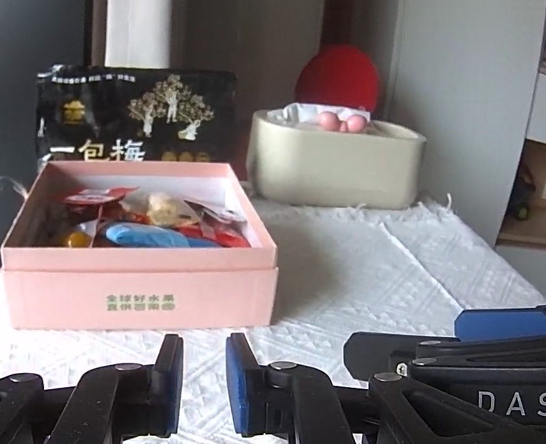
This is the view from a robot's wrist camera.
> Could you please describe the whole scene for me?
An open pink box filled with colourful packaged items sits on a table covered with a white textured cloth. Behind it stand a black bag with tree artwork and a cream container holding something white, with a round red object further back. Dark gripper fingers reach in from the bottom edge of the photo.
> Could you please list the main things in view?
Pink box, packaged items, black bag, cream container, round red object, white cloth, gripper.
> Between the cream tub located at x=335, y=165 and the pink box located at x=140, y=280, what's closest to the camera?
The pink box
> From this vantage point, how far off is the black snack bag located at x=134, y=114?
529 millimeters
> The point at x=444, y=239 — depth?
575 millimeters
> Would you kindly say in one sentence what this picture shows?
It shows a robot gripper facing a cloth-covered table that holds a pink box of packaged items, a black printed bag and a cream container.
> I want the one farther from the camera, the point at x=444, y=156 or the point at x=236, y=32.
The point at x=444, y=156
